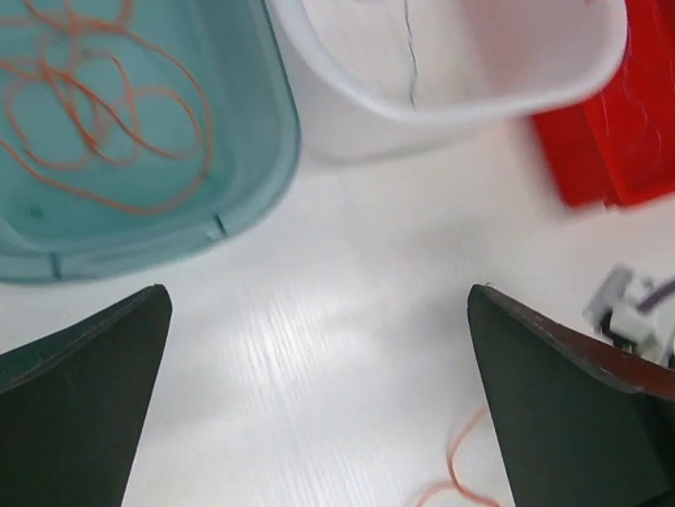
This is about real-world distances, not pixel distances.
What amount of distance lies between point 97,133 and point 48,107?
4.0 centimetres

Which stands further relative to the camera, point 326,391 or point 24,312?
point 326,391

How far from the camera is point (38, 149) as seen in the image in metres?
0.374

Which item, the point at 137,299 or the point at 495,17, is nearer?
the point at 137,299

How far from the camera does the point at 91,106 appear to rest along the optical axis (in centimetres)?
39.2

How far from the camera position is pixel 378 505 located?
16.39 inches

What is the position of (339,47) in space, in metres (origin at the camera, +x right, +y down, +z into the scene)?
(0.002, -0.193, 0.474)

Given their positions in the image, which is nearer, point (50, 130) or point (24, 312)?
point (24, 312)

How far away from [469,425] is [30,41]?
483mm

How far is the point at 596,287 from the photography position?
53.3cm

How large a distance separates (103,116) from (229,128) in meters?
0.100

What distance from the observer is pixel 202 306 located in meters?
0.396

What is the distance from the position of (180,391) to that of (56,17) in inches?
12.29

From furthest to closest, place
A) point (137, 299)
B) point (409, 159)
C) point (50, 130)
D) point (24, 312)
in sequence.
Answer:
point (409, 159) → point (50, 130) → point (24, 312) → point (137, 299)

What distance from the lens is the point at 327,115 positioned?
1.160 ft

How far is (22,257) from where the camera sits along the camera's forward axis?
28.8cm

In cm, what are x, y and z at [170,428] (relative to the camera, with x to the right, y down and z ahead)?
(-12.3, 12.8, 37.3)

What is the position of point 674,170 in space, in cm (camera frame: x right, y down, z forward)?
(38.8, -9.6, 59.2)

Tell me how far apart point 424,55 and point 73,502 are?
1.627ft

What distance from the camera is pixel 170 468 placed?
36.8 cm

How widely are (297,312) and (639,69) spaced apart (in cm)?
50.9

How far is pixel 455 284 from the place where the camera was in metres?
0.476

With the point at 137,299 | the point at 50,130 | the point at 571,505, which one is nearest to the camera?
the point at 571,505
